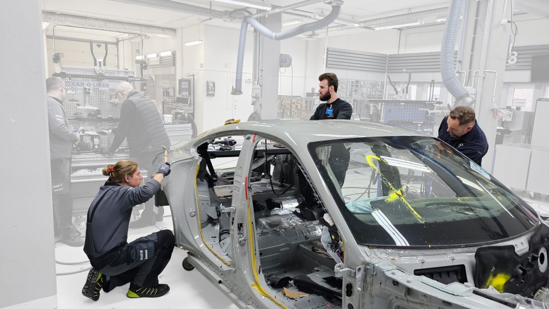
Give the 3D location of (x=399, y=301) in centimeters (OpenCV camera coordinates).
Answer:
(52, 62, 158)

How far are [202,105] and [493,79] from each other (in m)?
7.03

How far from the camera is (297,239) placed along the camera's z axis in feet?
10.1

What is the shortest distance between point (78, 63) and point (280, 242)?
180 inches

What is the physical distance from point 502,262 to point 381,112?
6891mm

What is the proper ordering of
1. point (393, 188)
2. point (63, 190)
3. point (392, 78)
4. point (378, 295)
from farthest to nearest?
1. point (392, 78)
2. point (63, 190)
3. point (393, 188)
4. point (378, 295)

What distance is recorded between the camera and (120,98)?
16.6 feet

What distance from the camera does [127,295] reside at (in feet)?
10.1

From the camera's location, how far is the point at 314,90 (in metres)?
11.7

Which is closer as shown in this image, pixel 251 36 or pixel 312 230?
pixel 312 230

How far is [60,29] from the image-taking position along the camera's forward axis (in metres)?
8.84

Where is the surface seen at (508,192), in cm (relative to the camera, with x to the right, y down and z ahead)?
(145, 23, 234)

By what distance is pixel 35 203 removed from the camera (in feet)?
8.94

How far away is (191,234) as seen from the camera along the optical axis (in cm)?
319

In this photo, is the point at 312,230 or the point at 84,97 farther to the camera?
the point at 84,97

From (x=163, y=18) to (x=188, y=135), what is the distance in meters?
4.94

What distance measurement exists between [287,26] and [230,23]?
192 cm

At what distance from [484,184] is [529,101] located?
8.30 m

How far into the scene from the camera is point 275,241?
119 inches

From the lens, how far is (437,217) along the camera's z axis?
6.30 feet

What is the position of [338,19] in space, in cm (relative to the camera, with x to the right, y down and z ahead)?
(155, -328, 922)

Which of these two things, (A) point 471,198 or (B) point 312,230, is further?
(B) point 312,230

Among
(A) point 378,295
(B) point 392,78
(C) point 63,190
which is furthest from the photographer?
(B) point 392,78
